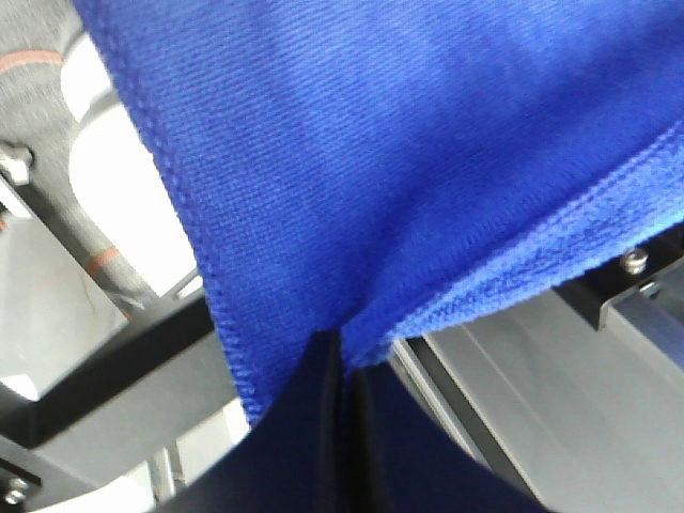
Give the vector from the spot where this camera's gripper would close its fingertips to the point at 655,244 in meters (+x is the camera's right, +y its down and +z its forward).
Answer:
(0.135, -0.027, 0.106)

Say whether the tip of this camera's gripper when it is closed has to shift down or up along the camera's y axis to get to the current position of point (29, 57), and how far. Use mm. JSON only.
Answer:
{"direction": "up", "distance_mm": 300}

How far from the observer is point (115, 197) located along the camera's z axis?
42.1 cm

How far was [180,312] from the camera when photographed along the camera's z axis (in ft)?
0.907

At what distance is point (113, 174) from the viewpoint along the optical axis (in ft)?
1.340

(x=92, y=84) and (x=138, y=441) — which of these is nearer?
(x=138, y=441)

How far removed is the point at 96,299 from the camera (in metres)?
1.008

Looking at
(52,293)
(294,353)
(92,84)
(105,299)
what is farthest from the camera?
(105,299)

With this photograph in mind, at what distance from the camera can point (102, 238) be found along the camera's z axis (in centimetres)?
106.7

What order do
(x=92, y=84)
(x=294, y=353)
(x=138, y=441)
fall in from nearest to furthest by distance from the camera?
(x=294, y=353)
(x=138, y=441)
(x=92, y=84)

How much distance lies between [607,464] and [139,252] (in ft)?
1.250

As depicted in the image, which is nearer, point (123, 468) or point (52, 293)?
point (123, 468)

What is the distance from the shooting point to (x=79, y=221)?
40.13 inches

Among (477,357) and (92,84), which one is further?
(92,84)

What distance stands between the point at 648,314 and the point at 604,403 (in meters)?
0.103

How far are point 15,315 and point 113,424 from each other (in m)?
0.599

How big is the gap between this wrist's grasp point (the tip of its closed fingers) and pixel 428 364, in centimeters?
26.6

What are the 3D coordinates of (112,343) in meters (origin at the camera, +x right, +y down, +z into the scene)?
(-0.115, 0.056, 0.269)

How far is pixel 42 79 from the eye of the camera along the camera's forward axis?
840 millimetres

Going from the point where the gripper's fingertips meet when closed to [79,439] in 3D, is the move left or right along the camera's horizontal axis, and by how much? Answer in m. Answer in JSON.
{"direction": "left", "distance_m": 0.116}

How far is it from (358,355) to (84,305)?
971 millimetres

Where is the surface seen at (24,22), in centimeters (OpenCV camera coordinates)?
(-46.4, -30.9, 78.2)

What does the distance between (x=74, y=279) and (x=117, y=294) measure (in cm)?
19.6

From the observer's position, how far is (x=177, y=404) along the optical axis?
0.271 meters

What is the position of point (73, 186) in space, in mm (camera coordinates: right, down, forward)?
(-211, -37, 420)

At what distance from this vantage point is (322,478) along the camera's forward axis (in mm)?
65

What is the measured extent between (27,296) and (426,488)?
0.871 metres
